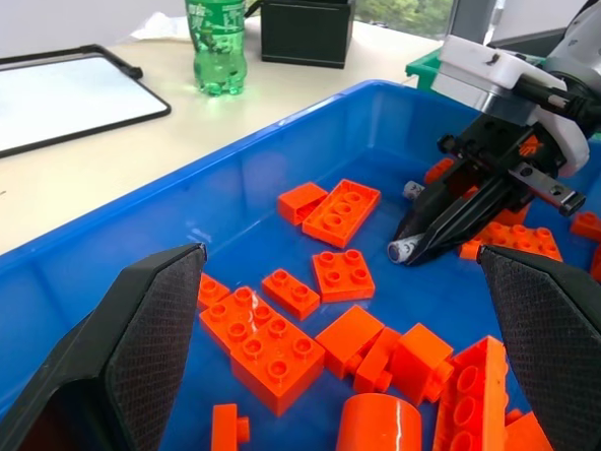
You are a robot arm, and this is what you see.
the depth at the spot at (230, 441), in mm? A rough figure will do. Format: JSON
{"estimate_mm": 147}
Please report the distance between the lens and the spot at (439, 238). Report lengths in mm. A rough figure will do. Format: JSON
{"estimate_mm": 229}
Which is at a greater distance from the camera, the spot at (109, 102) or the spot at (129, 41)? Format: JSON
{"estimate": "spot at (129, 41)"}
